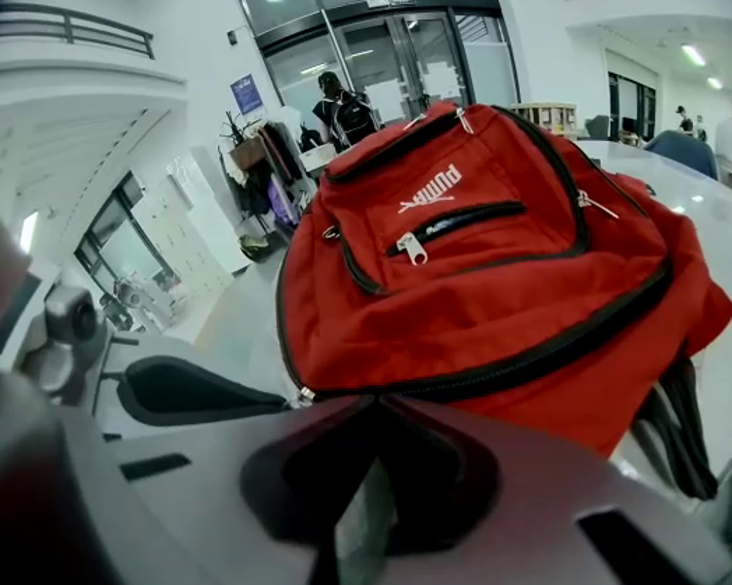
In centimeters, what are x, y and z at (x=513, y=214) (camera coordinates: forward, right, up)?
(15.4, 12.8, 6.9)

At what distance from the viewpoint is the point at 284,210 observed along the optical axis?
220.6 cm

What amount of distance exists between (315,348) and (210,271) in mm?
3216

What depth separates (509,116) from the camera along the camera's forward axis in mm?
153

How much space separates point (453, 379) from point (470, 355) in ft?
0.052

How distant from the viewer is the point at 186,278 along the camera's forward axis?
100.36 inches

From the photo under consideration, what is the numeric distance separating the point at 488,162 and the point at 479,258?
0.393 ft

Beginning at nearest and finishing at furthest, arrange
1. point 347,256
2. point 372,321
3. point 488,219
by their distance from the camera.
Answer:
point 372,321
point 488,219
point 347,256

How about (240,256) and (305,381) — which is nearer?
(305,381)

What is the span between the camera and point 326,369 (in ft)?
0.431

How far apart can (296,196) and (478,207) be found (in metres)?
2.565

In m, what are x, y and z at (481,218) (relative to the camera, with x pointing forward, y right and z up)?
(0.158, 0.097, 0.063)

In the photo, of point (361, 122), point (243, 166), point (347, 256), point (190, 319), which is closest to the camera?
point (347, 256)

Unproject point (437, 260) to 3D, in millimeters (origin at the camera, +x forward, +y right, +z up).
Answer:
(155, 55, 25)

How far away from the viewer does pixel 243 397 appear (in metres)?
0.103

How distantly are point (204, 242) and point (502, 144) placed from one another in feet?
10.351

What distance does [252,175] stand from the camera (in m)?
1.964

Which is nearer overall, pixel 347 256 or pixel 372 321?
pixel 372 321

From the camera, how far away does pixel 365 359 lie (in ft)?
0.416

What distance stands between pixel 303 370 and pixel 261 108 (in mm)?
3056

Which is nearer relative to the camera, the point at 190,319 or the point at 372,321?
the point at 372,321

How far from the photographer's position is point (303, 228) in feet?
0.866

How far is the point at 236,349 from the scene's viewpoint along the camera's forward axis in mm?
1516
